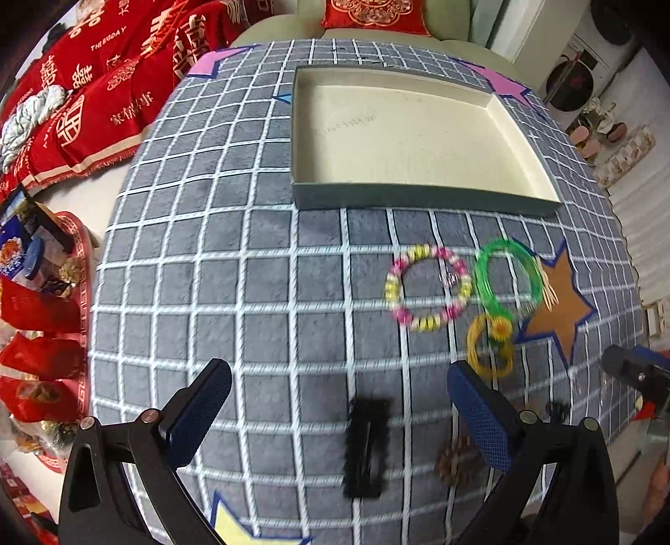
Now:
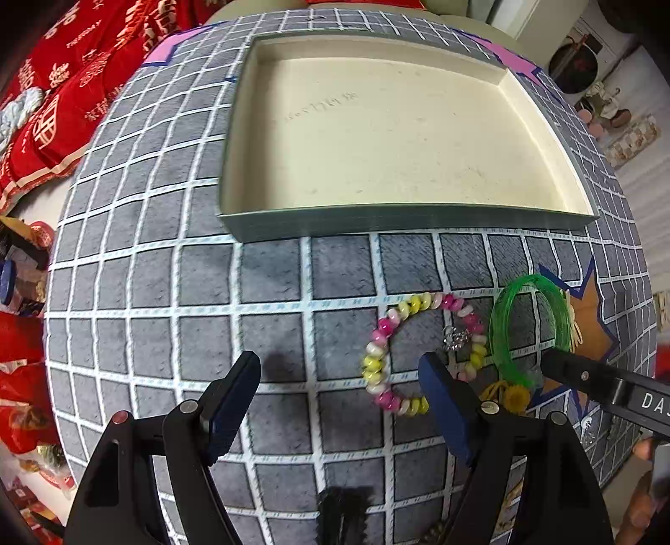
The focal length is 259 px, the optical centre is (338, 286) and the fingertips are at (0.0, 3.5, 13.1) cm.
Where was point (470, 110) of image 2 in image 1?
[461, 127]
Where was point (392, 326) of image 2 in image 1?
[404, 266]
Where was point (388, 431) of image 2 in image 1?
[404, 343]
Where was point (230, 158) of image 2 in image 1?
[294, 152]
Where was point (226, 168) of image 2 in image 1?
[293, 155]
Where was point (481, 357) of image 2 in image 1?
[469, 291]
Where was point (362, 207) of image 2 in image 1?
[384, 185]
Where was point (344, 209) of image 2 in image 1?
[376, 185]
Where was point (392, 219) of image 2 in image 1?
[402, 199]
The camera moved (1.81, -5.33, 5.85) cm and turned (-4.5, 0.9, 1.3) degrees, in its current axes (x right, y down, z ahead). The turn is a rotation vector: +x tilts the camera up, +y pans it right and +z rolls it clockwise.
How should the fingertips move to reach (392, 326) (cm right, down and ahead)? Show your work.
In image 1: (404, 266)
Lens distortion: small
Corrected for the turn = (404, 266) rotated by (4.5, -0.9, -1.3) degrees = (400, 244)
Parallax in y = 244 - 326 = -82 px
Pixels from centre = 244 - 286 = -42 px
Depth = (focal length * move down - pixels from centre * move ahead) / parallax = (259 * (-5.33) - (-42) * 5.85) / (-82) = (-1380.47 - (-245.7)) / (-82) = -1134.77 / (-82) = 13.8 cm
Right of the camera = (x - centre x) * depth / focal length = (392 - 338) * 13.8 / 259 = 2.9 cm
Down from the camera = (y - centre y) * depth / focal length = (326 - 286) * 13.8 / 259 = 2.1 cm
From the fingertips = (right, down, depth) - fingertips = (2.9, 2.1, 13.8) - (0.0, 3.5, 13.1) = (2.9, -1.4, 0.7) cm
If I closed now, would that point be between the fingertips? maybe
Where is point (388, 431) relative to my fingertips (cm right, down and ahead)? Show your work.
In image 1: (404, 343)
Lens distortion: too large to triangulate
Depth by eye ≈ 12.4 cm
Right of the camera ≈ 2.8 cm
Down from the camera ≈ 7.9 cm
From the fingertips = (right, down, depth) - fingertips = (2.8, 7.9, 12.4) - (0.0, 3.5, 13.1) = (2.8, 4.4, -0.7) cm
If I closed now, would that point be between the fingertips? no
